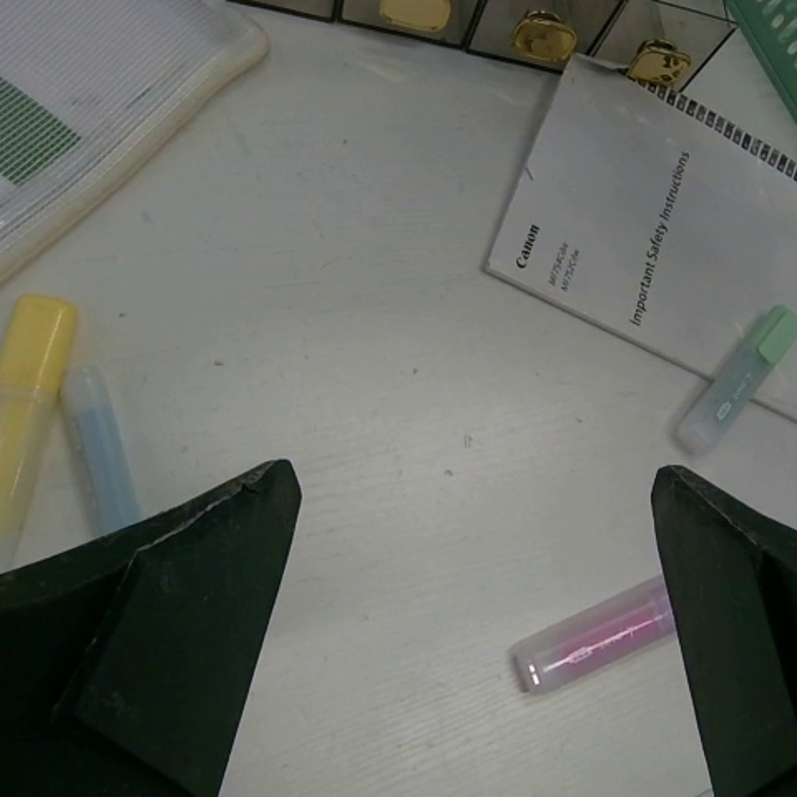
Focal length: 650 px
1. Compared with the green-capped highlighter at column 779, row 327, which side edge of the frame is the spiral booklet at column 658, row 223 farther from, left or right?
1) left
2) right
2
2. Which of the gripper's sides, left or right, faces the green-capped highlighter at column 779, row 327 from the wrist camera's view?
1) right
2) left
1
